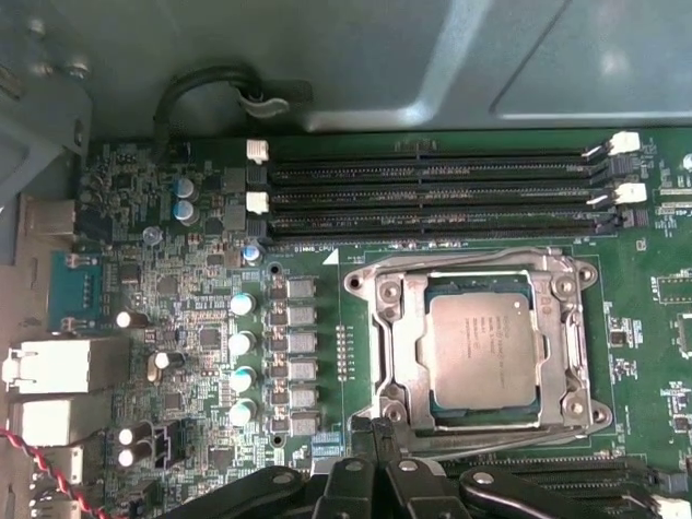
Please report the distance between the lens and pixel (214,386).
16.8cm

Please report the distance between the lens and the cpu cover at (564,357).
16.5cm

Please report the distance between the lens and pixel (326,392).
16.8cm

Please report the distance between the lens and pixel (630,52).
13.6cm

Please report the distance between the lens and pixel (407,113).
17.6cm

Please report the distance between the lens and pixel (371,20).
12.4cm

